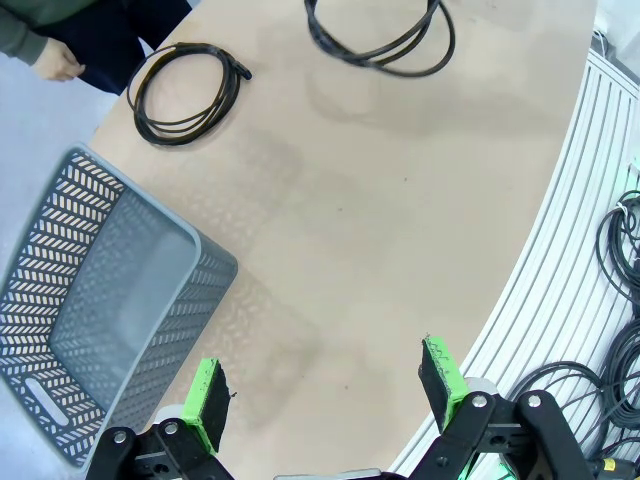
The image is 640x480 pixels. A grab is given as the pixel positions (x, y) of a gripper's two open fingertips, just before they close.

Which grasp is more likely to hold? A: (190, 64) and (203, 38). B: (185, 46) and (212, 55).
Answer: A

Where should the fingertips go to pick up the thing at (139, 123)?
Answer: [[133, 136], [158, 114]]

